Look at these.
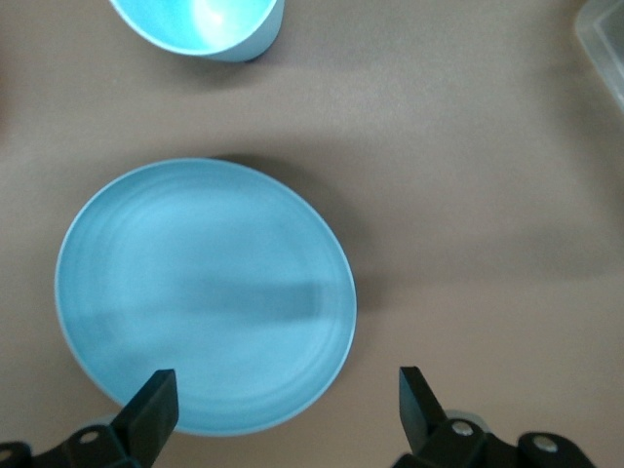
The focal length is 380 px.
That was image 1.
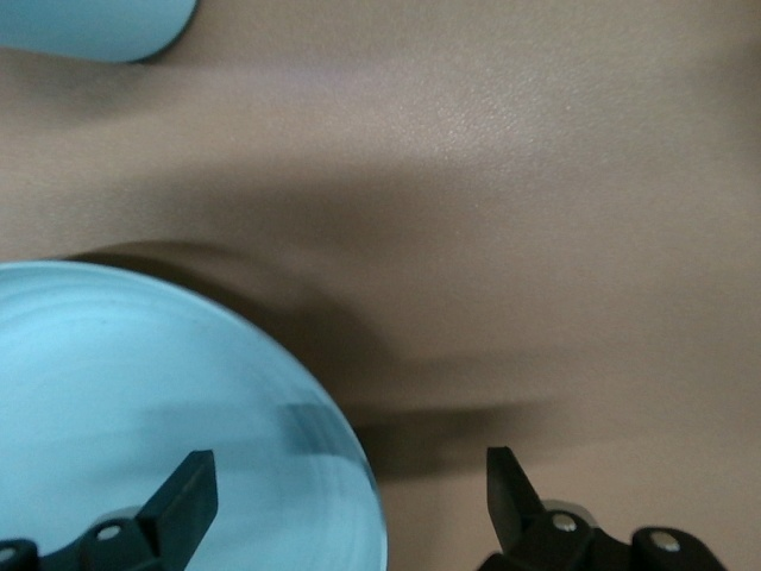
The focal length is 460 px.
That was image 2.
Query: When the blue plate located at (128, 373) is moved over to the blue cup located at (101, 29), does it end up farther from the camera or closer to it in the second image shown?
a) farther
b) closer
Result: b) closer
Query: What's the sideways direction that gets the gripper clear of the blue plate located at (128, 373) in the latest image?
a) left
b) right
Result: b) right
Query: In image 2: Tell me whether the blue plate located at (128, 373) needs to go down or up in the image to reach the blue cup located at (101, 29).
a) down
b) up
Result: b) up
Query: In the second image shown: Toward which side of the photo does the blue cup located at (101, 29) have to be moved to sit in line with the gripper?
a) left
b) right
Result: b) right
